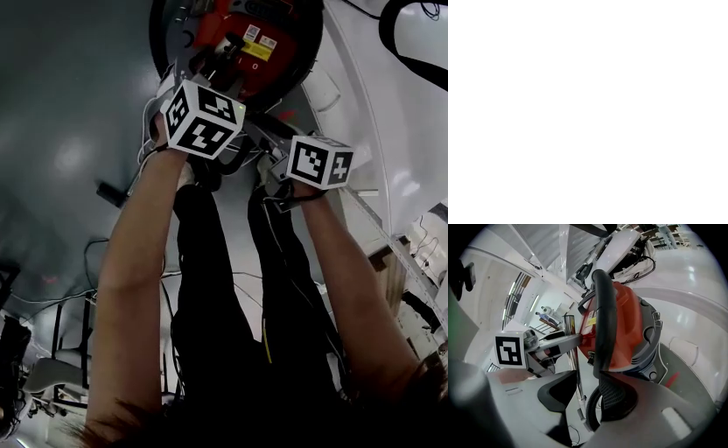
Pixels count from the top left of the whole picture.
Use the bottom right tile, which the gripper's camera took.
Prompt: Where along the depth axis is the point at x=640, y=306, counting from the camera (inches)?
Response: 6.0 inches

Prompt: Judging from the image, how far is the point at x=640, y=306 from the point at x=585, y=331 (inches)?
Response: 7.0 inches

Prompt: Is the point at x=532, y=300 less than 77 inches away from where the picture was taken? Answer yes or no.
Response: No

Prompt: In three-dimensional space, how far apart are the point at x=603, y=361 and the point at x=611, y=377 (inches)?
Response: 1.4 inches

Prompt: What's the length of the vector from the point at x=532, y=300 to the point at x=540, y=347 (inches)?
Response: 194.9 inches

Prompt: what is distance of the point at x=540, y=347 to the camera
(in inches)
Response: 4.6 inches

